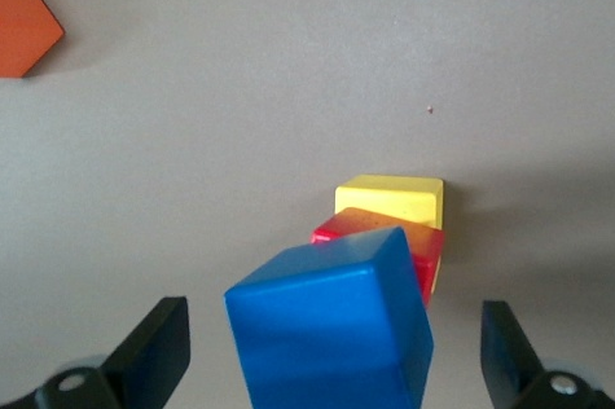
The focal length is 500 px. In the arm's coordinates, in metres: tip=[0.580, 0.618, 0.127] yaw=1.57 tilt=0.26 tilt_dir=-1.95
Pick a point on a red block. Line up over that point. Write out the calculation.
Red block: at (426, 256)
Spot straight below the gripper: (340, 313)
Error right in the image ≈ 0.023 m
Error up in the image ≈ 0.008 m
Image right, in the arm's axes = (cos(yaw), sin(yaw)) = (cos(1.57), sin(1.57)) = (0.001, 1.000)
Image up, in the arm's axes = (-sin(yaw), cos(yaw)) = (-1.000, 0.001)
Move = error right × image right + error up × image up = 0.023 × (0.001, 1.000) + 0.008 × (-1.000, 0.001) = (-0.008, 0.023) m
New position = tip + move = (0.580, 0.618) + (-0.008, 0.023) = (0.572, 0.641) m
Length of the move = √((-0.008)² + 0.023²) = 0.024 m
Lined up already (within 0.02 m)? 0.024 ≥ 0.02, so no
